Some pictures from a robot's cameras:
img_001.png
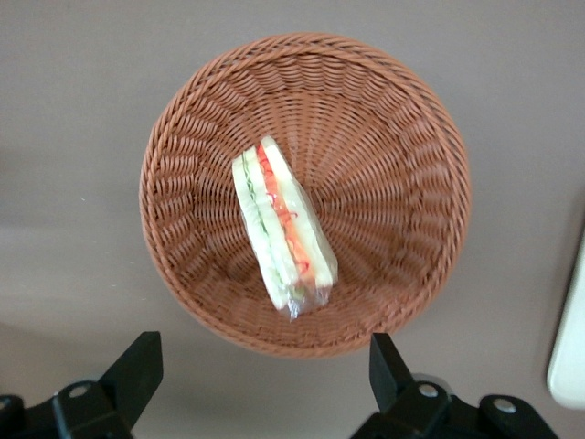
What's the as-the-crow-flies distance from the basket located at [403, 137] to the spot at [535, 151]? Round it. It's about 6 in.
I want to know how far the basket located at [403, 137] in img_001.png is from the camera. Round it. I'd estimate 13 in.
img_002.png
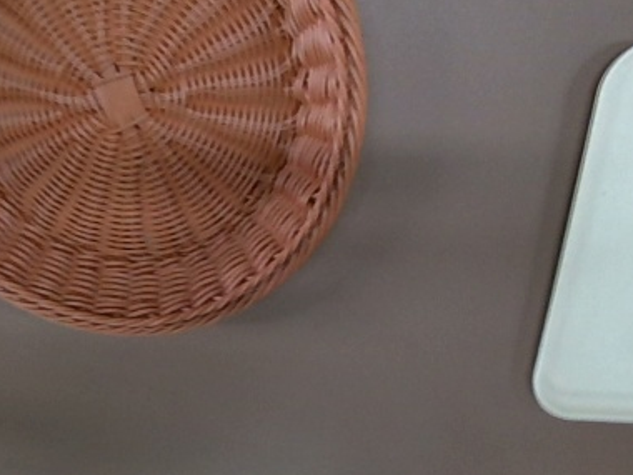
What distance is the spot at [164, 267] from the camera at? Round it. It's 17 in away.
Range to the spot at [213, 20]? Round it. It's 16 in away.
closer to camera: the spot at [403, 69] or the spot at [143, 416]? Pretty sure it's the spot at [403, 69].
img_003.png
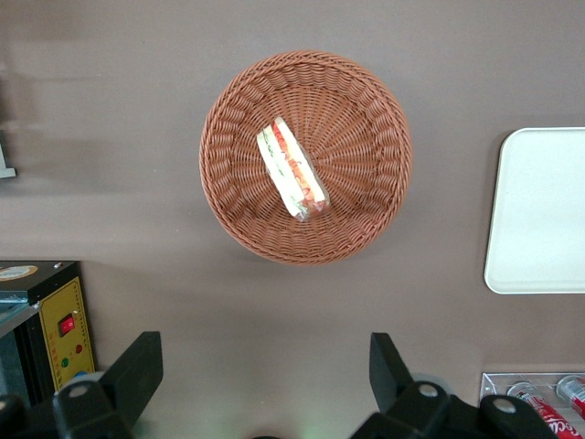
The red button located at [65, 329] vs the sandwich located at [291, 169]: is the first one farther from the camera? yep
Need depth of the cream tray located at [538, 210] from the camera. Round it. That's 22 in.
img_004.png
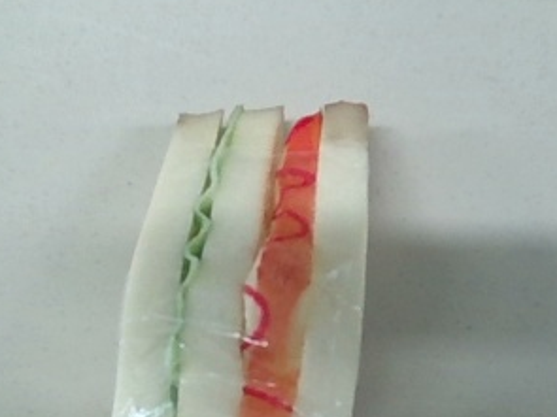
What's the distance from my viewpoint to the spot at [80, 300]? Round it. 9 in or so.
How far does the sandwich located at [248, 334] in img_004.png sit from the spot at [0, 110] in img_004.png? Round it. That's roughly 5 in.
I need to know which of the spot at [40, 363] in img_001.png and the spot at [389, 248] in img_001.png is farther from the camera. Looks like the spot at [40, 363] in img_001.png.
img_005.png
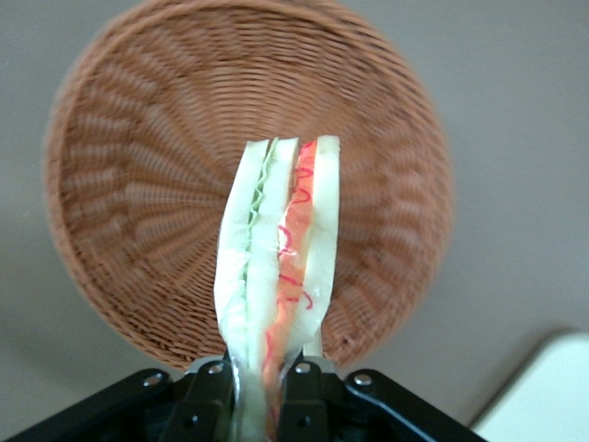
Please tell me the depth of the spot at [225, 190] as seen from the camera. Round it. Around 12 in.
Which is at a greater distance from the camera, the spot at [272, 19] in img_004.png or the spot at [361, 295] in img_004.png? That's the spot at [272, 19] in img_004.png.
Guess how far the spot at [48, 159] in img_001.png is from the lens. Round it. 14 in or so.
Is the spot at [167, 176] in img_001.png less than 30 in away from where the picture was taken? yep
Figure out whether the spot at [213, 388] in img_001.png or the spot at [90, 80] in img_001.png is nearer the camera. Should be the spot at [90, 80] in img_001.png.
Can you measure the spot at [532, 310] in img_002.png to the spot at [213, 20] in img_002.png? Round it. It's about 12 in.
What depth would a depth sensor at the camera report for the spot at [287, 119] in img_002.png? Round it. That's 16 in.
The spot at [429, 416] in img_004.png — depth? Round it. 9 in.
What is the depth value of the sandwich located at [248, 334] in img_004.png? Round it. The depth is 5 in.
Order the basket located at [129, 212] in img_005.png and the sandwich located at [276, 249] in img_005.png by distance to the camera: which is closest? The nearer one is the sandwich.
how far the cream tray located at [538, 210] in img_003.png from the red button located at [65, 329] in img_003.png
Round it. That's roughly 30 in.
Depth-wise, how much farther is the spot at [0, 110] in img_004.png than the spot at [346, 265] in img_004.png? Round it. Something like 3 in.
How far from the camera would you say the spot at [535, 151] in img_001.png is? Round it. That's 14 in.
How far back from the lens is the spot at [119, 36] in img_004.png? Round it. 8 in, roughly.
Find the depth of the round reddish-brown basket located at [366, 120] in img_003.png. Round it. Looks like 20 in.
